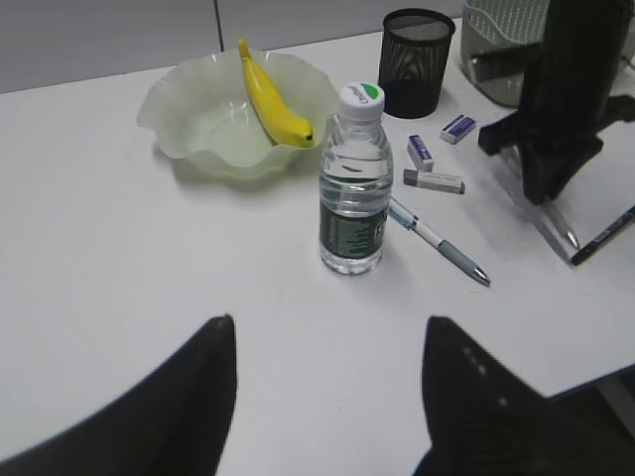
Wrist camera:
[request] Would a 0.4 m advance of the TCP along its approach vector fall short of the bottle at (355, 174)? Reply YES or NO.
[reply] NO
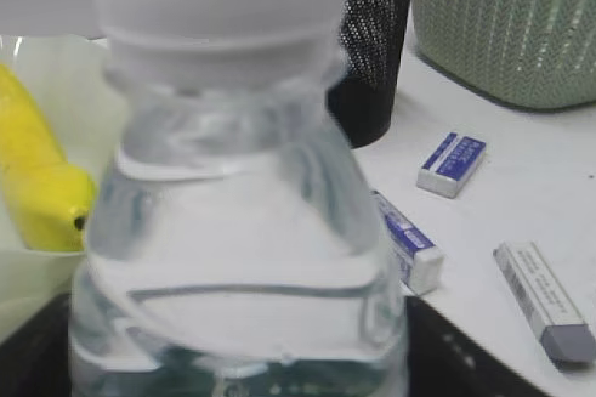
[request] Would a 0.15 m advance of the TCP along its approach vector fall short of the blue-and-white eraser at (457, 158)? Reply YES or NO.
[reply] YES
